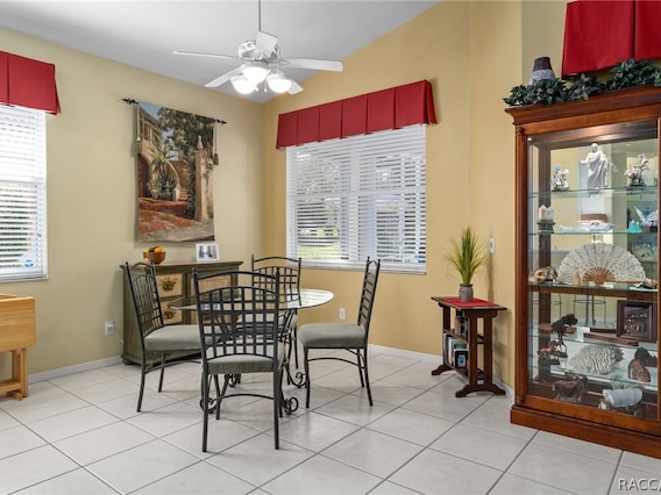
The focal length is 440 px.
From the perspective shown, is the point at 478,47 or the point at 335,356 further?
the point at 335,356

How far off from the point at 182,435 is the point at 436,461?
4.98ft

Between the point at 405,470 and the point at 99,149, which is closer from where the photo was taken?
the point at 405,470

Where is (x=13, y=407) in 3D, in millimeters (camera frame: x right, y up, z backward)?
(-2258, -1140, -3156)

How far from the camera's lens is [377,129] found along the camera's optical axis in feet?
14.6

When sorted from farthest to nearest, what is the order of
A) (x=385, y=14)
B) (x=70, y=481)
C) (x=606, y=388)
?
(x=385, y=14) > (x=606, y=388) > (x=70, y=481)

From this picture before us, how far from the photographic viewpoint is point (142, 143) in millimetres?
4331

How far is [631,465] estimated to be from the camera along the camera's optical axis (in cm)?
226

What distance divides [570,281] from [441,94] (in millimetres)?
2174

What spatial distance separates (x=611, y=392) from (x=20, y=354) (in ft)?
13.3

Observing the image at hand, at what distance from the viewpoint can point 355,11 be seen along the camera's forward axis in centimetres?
387

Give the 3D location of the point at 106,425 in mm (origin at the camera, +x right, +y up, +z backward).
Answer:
(-1432, -1142, -2824)

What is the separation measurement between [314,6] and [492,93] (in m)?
1.65

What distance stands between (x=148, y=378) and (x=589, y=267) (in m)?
3.52

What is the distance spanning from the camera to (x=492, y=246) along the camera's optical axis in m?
3.49

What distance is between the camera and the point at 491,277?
3.56 m

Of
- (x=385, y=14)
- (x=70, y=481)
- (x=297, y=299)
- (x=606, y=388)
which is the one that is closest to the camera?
(x=70, y=481)

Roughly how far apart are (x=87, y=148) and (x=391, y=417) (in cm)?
347

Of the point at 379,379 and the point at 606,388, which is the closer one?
the point at 606,388

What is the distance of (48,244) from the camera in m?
3.75

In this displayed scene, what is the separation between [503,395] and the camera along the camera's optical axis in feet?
10.8

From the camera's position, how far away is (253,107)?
5.47m

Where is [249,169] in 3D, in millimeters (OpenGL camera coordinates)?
(-997, 970, -5423)
